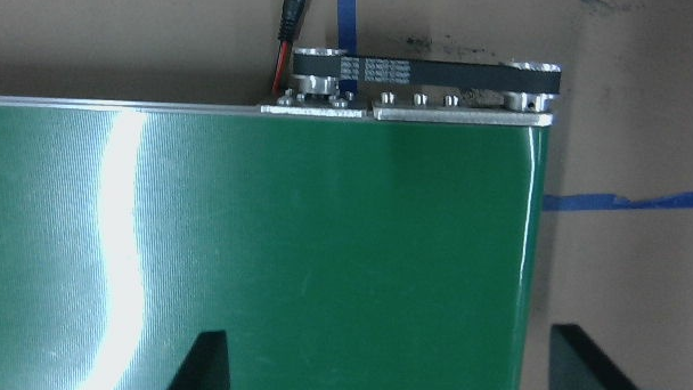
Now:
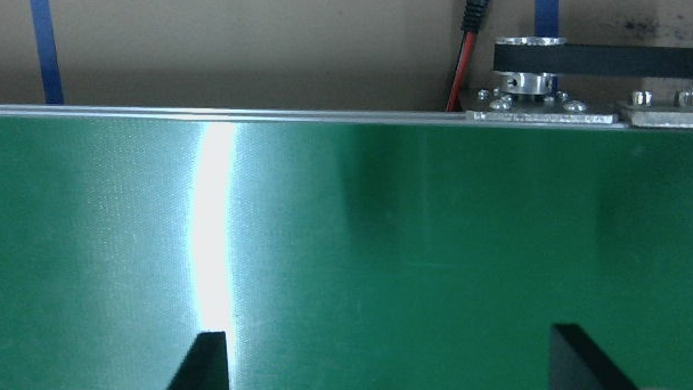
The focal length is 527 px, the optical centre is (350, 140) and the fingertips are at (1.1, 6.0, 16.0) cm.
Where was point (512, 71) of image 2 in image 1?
[305, 75]
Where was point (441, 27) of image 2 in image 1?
[264, 37]
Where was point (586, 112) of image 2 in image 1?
[346, 108]
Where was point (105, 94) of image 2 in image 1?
out of view
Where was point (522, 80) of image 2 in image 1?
[314, 82]
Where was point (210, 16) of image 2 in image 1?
[70, 17]
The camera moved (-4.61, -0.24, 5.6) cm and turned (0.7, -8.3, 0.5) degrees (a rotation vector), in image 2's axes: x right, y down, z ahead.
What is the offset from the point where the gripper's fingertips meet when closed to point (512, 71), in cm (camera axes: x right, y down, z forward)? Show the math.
Same point in image 1: (305, 75)
Lens distortion: small
With the camera's turn undone = (305, 75) rotated by (-0.7, 8.3, -0.5) degrees = (381, 82)
Shift in x = 381 - 512 = -131 px
Pixels from centre = 381 - 350 = 31 px
Depth = (focal length · move right - pixels from centre · move ahead) / shift = (527 · (-4.61) - 31 · 5.6) / (-131) = (-2429.47 - 173.6) / (-131) = -2603.07 / (-131) = 19.9 cm
Right of the camera = (x - centre x) · depth / focal length = (512 - 350) · 19.9 / 527 = 6.1 cm
Down from the camera = (y - centre y) · depth / focal length = (71 - 140) · 19.9 / 527 = -2.6 cm
From the fingertips = (right, down, depth) - fingertips = (6.1, -2.6, 19.9) - (1.1, 6.0, 16.0) = (5.0, -8.6, 3.9) cm
Would closing now pinch that exact spot? no
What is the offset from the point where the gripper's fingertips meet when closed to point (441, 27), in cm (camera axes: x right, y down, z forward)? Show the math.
Same point in image 1: (264, 37)
Lens distortion: small
With the camera's turn undone = (264, 37) rotated by (-0.7, 8.3, -0.5) degrees = (340, 45)
Shift in x = 340 - 441 = -101 px
Pixels from centre = 340 - 350 = -10 px
Depth = (focal length · move right - pixels from centre · move ahead) / shift = (527 · (-4.61) - (-10) · 5.6) / (-101) = (-2429.47 - (-56)) / (-101) = -2373.47 / (-101) = 23.5 cm
Right of the camera = (x - centre x) · depth / focal length = (441 - 350) · 23.5 / 527 = 4.1 cm
Down from the camera = (y - centre y) · depth / focal length = (27 - 140) · 23.5 / 527 = -5.0 cm
From the fingertips = (right, down, depth) - fingertips = (4.1, -5.0, 23.5) - (1.1, 6.0, 16.0) = (3.0, -11.0, 7.5) cm
Would closing now pinch that exact spot? no
